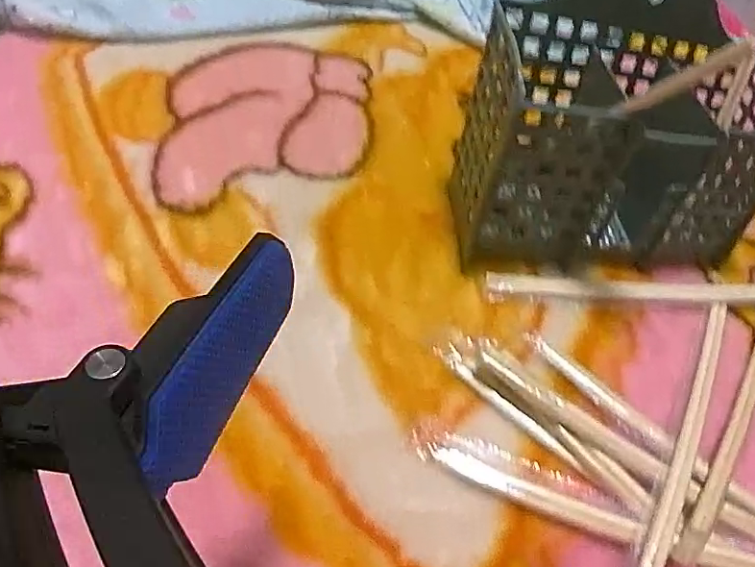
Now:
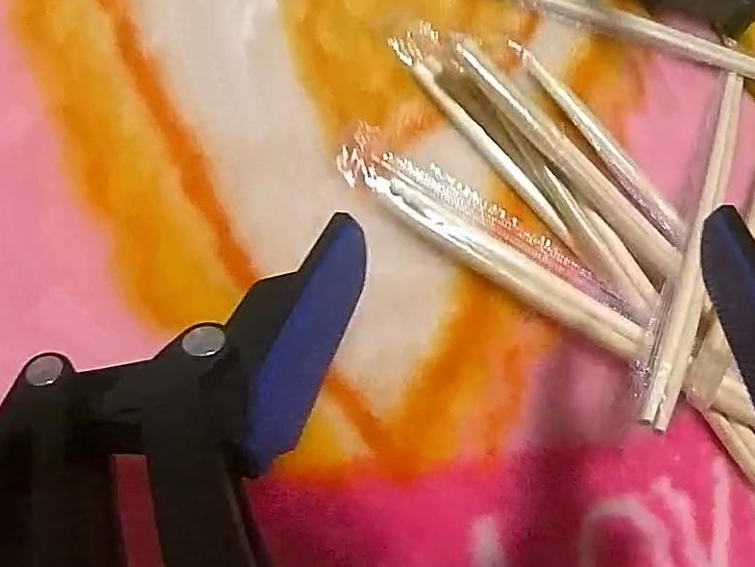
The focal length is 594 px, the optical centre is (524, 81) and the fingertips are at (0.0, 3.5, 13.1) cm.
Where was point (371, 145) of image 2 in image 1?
[432, 430]
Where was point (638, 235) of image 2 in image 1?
[631, 460]
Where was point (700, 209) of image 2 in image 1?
[684, 431]
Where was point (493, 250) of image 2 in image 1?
[523, 487]
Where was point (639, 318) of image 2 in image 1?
[634, 516]
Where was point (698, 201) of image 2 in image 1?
[682, 424]
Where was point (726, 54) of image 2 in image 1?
[708, 291]
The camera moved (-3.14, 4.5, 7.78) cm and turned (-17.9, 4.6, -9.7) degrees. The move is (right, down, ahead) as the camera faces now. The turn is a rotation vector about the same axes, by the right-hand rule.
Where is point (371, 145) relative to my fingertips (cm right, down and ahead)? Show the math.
Same point in image 1: (432, 430)
Lens distortion: too large to triangulate
Estimated depth: about 16.8 cm
Right of the camera: about -4.5 cm
Down from the camera: about 1.9 cm
Offset = (right, down, depth) - fingertips = (-4.5, 1.9, 16.8) - (0.0, 3.5, 13.1) = (-4.5, -1.6, 3.7) cm
Is that point where the fingertips would close? no
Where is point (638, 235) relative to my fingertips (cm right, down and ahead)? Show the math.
Same point in image 1: (631, 460)
Lens distortion: noticeable, but triangulation still works here
With the camera's turn undone = (631, 460) rotated by (17.9, -4.6, 9.7) degrees = (530, 242)
Disparity in x = 530 - 638 = -108 px
Pixels from centre = 530 - 524 = 6 px
Depth = (focal length * move right - pixels from centre * move ahead) / disparity = (594 * (-3.14) - 6 * 7.78) / (-108) = (-1865.16 - 46.68) / (-108) = -1911.84 / (-108) = 17.7 cm
Right of the camera: about 3.5 cm
Down from the camera: about 4.8 cm
Offset = (right, down, depth) - fingertips = (3.5, 4.8, 17.7) - (0.0, 3.5, 13.1) = (3.5, 1.3, 4.6) cm
Is that point where the fingertips would close? no
